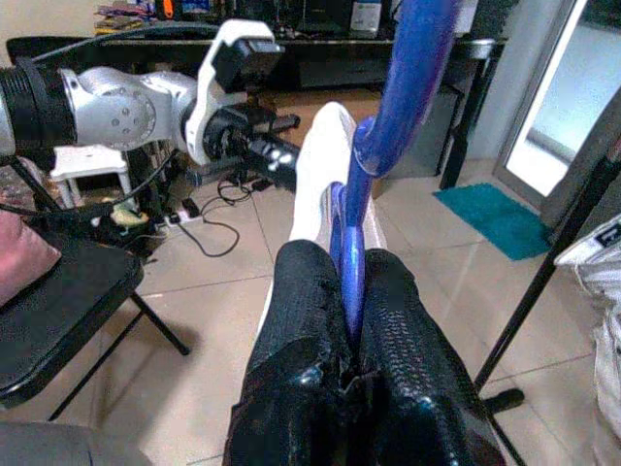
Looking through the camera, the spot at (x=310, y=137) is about 21.2 cm away.
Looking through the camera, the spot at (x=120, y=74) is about 32.8 cm away.
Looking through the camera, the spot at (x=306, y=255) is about 8.1 cm away.
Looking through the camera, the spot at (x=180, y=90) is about 34.2 cm away.
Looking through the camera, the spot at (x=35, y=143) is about 30.2 cm away.
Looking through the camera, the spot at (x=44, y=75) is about 29.3 cm away.
